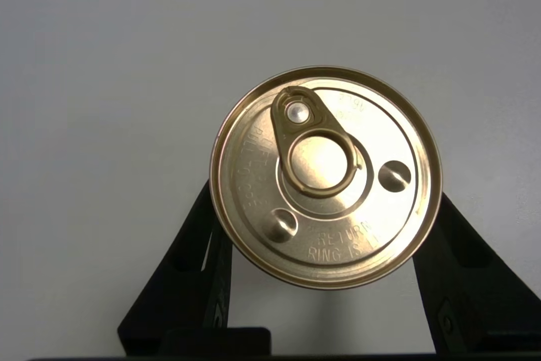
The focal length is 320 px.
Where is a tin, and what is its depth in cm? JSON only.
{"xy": [325, 177], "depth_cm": 9.2}
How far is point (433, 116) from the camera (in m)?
0.178
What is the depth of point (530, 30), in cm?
18.1
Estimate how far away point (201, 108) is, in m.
0.200
